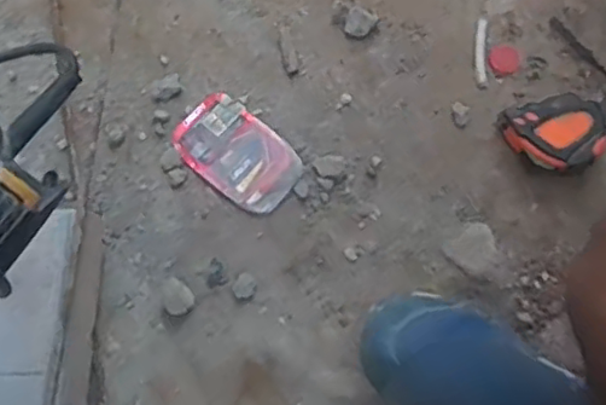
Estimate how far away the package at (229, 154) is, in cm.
69.6
